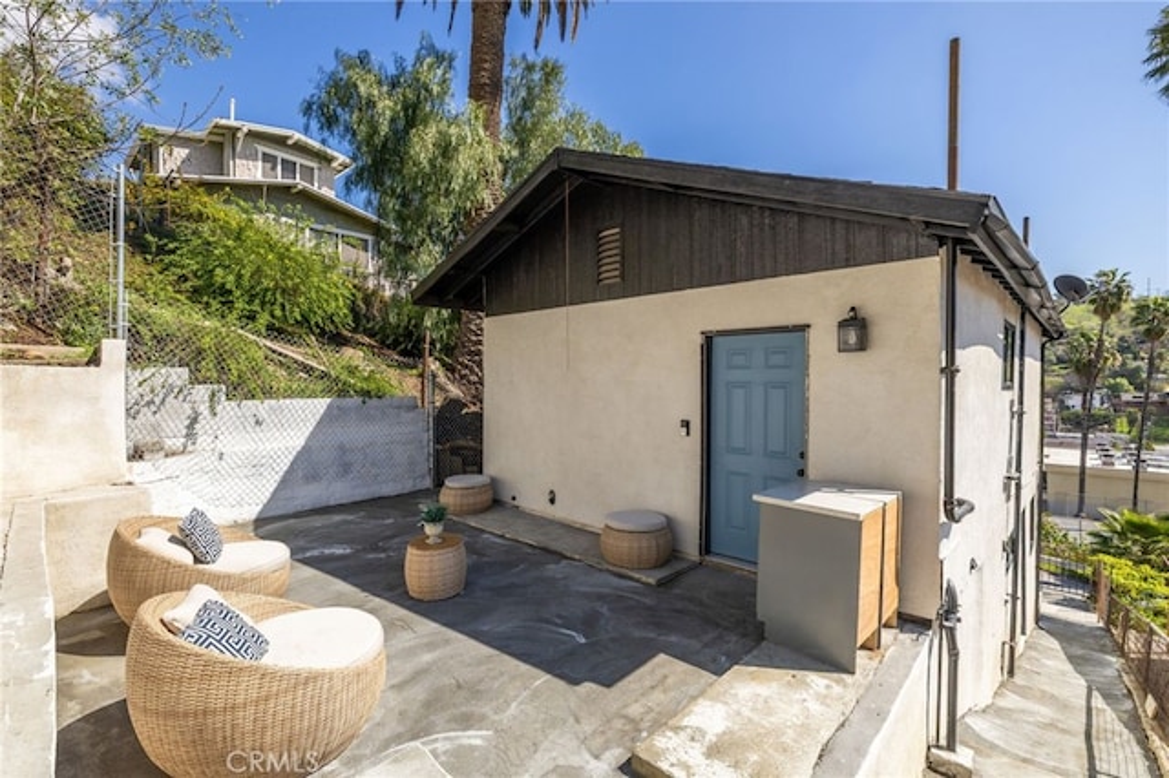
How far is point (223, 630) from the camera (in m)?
2.256
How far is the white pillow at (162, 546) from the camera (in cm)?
345.1
